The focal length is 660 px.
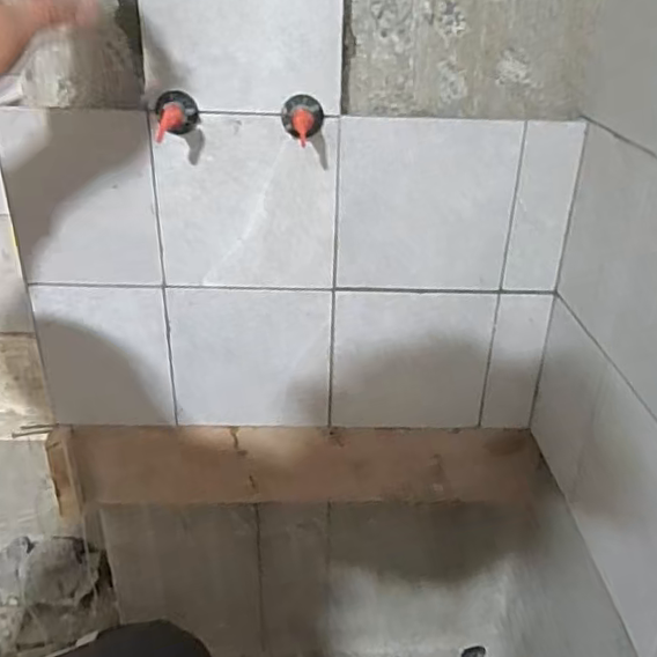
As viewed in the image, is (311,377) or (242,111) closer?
(242,111)

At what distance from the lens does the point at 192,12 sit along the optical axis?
48.2 cm

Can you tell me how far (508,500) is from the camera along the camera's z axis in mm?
702

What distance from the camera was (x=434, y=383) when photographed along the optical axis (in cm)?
63.6

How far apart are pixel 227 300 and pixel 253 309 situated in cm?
2.5

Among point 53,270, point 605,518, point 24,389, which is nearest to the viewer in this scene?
point 605,518

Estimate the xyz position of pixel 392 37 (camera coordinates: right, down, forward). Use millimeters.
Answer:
(50, -228, 514)

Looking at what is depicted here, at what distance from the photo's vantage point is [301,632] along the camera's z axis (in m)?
0.83

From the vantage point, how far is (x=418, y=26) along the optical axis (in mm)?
510

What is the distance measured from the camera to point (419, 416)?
25.66 inches

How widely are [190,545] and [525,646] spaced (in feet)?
1.28

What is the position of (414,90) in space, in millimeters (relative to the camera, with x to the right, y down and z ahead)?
(70, -193, 532)

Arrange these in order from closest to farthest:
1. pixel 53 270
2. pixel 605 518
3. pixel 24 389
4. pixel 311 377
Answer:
pixel 605 518, pixel 53 270, pixel 311 377, pixel 24 389

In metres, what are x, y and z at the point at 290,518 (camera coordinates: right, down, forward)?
(-0.042, 0.212, 0.732)

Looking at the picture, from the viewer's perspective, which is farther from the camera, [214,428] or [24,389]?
[24,389]

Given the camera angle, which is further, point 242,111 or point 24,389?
point 24,389

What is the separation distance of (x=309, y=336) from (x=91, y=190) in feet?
0.74

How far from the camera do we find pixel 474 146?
0.53m

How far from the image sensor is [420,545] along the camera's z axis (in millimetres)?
753

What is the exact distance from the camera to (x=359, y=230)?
0.57m

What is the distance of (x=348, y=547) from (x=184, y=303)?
35.7cm

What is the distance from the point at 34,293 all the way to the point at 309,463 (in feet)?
1.01

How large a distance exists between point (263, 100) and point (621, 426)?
36.4 cm
